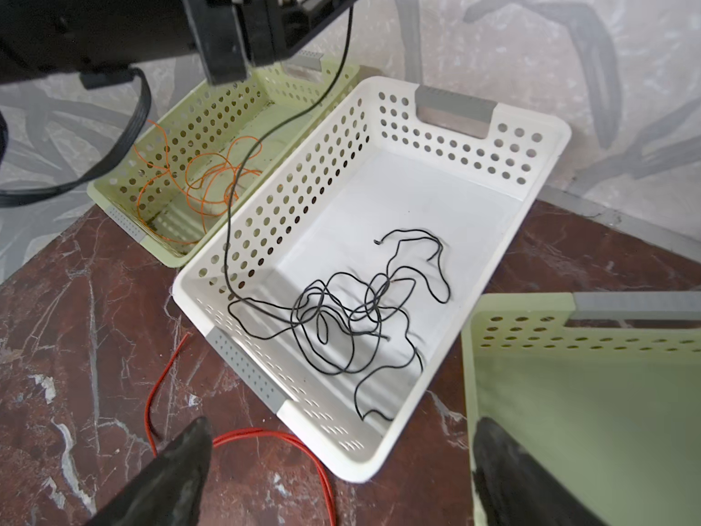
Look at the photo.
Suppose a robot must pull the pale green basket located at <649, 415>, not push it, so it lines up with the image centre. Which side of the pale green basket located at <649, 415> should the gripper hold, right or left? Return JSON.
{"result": "left"}
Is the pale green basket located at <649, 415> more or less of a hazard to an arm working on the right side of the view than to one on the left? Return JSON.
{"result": "more"}
